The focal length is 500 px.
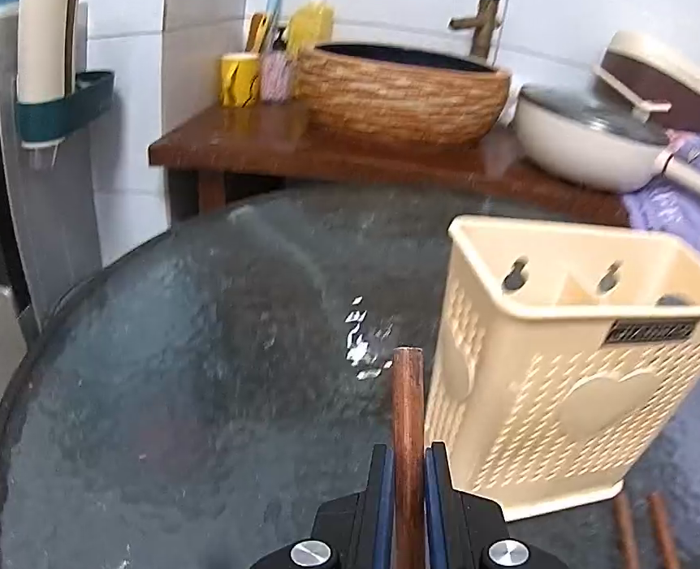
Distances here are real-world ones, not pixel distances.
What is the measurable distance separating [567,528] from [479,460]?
0.098 meters

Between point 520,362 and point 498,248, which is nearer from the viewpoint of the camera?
point 520,362

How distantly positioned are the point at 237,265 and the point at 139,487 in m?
0.251

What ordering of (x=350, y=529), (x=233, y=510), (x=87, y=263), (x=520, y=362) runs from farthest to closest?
(x=87, y=263) → (x=233, y=510) → (x=520, y=362) → (x=350, y=529)

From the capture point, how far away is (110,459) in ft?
0.900

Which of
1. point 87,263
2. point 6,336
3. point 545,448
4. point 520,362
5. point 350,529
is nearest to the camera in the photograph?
point 350,529

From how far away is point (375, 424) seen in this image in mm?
319

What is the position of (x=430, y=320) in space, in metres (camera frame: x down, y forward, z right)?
(0.030, 0.422, 0.069)

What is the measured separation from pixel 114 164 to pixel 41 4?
0.394 meters

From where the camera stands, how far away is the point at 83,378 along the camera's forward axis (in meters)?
0.329

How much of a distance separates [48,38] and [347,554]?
729 millimetres

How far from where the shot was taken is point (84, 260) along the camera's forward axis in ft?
2.984

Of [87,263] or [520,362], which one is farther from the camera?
[87,263]

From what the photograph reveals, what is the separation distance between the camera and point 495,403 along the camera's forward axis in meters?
0.193

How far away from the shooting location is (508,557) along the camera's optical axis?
7.0 centimetres

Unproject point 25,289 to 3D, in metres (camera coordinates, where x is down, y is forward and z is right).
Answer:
(-0.005, 0.716, -0.554)

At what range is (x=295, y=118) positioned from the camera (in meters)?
0.925

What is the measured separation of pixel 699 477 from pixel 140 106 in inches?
36.89

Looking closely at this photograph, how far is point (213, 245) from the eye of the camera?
50.0 centimetres

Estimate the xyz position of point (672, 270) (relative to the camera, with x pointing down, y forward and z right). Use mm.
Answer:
(-11, 235, 178)

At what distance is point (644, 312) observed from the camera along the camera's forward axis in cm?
17.2

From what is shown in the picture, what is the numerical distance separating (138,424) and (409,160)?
59.7 centimetres

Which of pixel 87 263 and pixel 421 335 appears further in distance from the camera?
pixel 87 263
